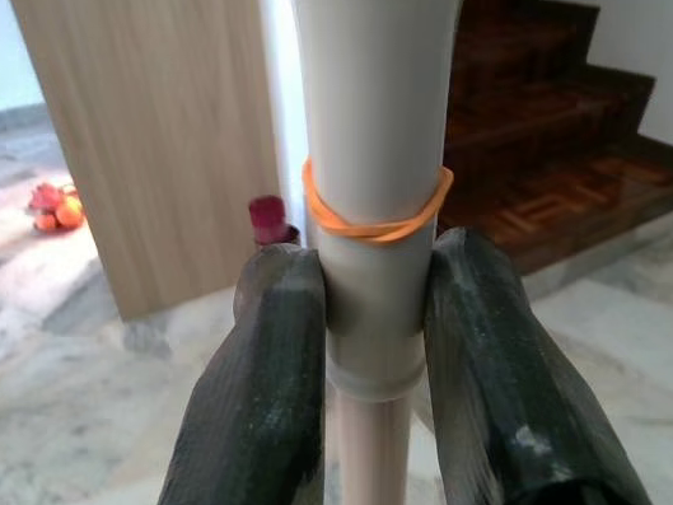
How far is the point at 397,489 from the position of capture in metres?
0.138

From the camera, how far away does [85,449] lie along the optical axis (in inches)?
38.29

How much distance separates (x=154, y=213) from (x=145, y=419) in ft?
1.424

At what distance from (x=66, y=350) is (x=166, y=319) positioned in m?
0.225

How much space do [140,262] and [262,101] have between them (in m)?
0.466

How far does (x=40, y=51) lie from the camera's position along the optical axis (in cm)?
90.0

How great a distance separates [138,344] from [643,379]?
42.29 inches

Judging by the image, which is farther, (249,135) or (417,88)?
(249,135)

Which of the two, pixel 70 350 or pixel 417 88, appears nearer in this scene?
pixel 417 88

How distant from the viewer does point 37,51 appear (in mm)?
899

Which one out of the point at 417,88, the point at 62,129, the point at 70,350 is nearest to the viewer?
the point at 417,88

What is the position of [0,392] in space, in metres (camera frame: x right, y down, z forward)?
(-0.708, 0.294, 1.100)

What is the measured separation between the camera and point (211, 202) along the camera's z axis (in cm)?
120.0

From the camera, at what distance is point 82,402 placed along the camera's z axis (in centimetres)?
106.4

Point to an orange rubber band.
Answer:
(373, 232)

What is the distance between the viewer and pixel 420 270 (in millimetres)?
88

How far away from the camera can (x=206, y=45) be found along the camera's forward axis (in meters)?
1.003

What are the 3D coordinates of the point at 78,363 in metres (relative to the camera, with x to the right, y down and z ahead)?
(-0.574, 0.245, 1.159)
